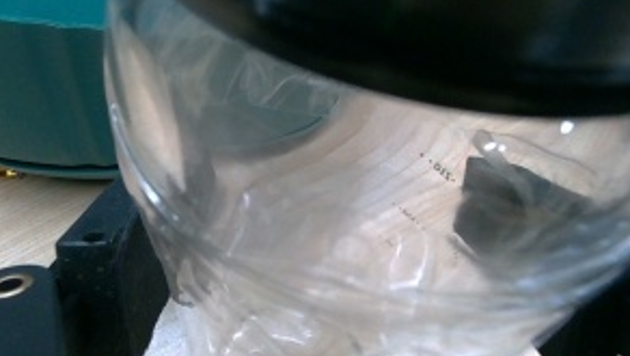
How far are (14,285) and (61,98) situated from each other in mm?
82

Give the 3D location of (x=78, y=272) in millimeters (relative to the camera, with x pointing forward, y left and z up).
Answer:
(69, 36, -14)

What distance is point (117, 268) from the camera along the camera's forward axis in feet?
0.229

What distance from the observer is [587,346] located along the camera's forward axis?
0.266 feet

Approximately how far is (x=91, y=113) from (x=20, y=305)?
0.290 ft

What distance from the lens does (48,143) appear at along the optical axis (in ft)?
0.475

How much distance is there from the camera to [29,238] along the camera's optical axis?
17.4 centimetres

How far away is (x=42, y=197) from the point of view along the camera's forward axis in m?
0.186

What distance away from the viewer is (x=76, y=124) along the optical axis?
0.453 ft

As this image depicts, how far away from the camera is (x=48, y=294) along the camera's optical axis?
0.061m

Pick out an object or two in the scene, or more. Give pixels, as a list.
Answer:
- jar [382,259]

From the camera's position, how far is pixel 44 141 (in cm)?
14.4

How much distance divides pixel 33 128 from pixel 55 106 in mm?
14

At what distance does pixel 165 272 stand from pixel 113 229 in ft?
0.062

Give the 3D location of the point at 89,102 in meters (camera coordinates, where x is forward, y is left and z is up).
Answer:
(0.132, 0.066, 0.022)
